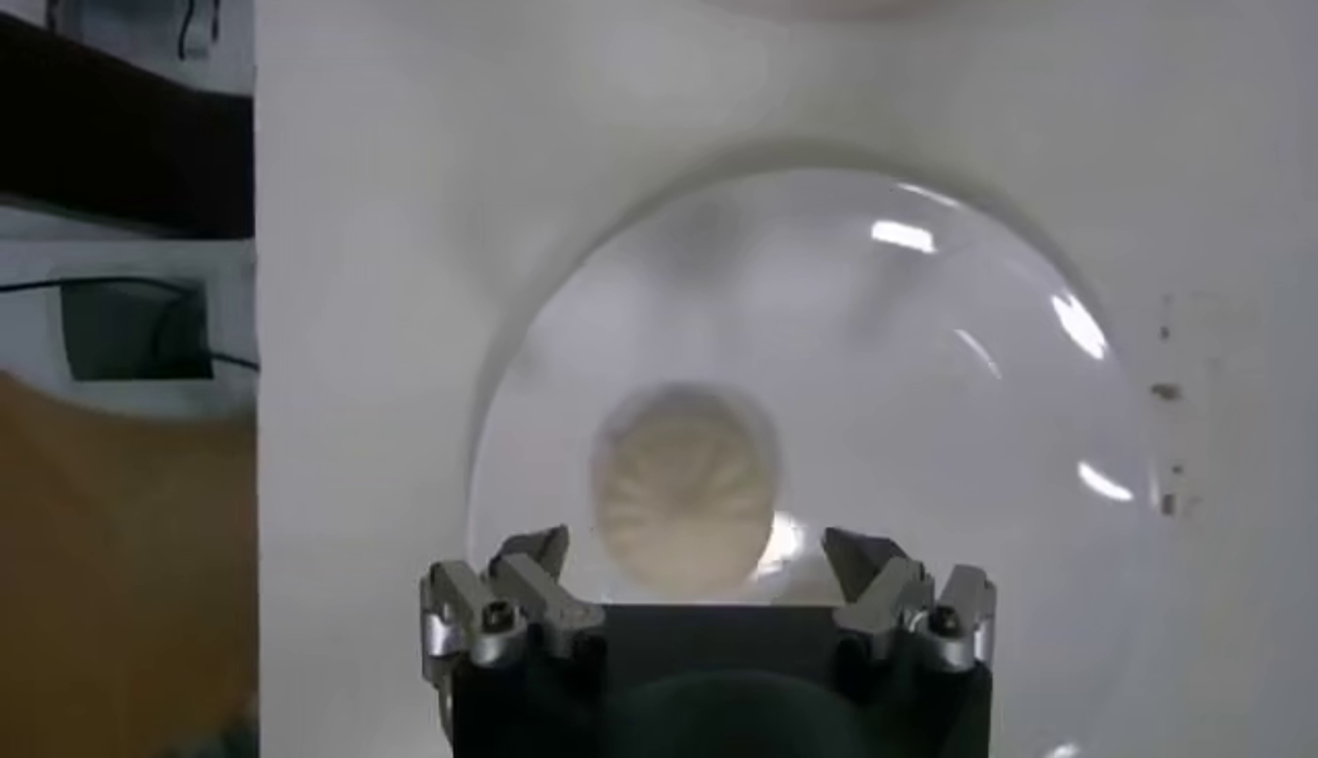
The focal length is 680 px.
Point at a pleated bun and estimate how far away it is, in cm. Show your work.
Position in the image: (686, 489)
Edges: (594, 490), (775, 490)
Span in the image = 775 - 594 = 181 px
Physical span ≈ 8.5 cm
Depth = focal length * physical span / span in the image = 680 * 8.5 / 181 = 31.9 cm
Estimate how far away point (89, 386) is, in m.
0.800
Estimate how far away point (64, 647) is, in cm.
99.3
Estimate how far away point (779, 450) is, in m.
0.320
